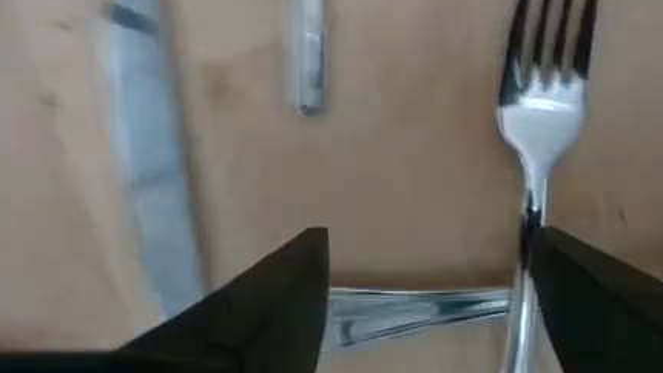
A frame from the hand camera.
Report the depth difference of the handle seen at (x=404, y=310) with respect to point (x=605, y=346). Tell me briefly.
About 5.6 cm further away.

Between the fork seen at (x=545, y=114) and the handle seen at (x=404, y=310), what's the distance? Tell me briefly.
Just about 6.1 cm.

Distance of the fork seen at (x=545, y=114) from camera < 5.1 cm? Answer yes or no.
No

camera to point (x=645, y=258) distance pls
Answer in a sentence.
Point (x=645, y=258) sits about 11.6 cm away.

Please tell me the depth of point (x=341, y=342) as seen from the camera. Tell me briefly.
13.7 cm or so.

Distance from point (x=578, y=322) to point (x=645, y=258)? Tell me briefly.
Close to 4.8 cm.

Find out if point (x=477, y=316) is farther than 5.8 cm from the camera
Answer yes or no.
Yes

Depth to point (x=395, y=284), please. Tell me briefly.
13.2 cm.

